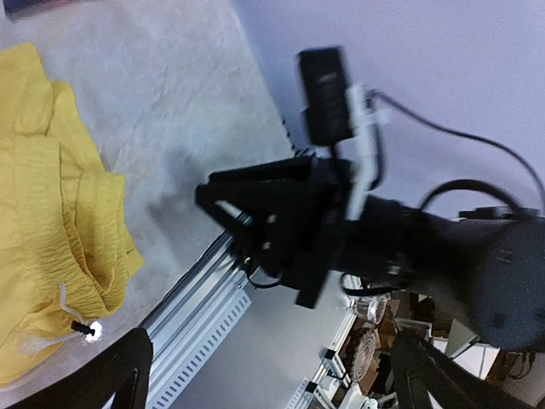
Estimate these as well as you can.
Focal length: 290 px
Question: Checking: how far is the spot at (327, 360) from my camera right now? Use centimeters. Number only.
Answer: 72.1

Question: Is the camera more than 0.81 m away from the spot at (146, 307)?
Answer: No

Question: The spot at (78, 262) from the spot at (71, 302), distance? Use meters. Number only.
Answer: 0.039

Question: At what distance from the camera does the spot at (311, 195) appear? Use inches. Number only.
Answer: 6.4

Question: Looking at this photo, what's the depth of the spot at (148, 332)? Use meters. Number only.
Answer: 0.344

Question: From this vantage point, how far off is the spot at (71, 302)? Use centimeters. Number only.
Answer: 20.6

